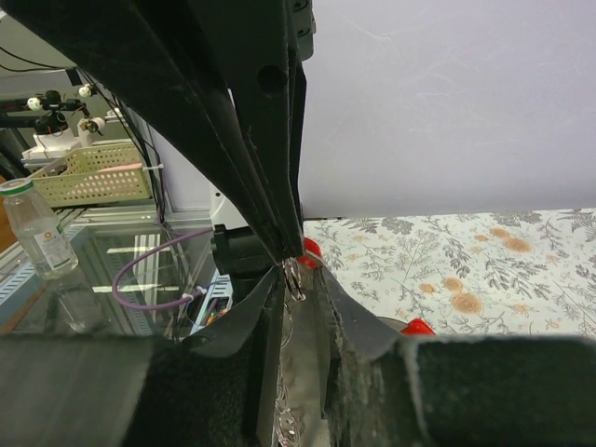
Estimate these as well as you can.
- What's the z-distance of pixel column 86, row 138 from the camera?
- 46.5 inches
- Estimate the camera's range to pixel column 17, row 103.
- 45.0 inches
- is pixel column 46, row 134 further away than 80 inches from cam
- no
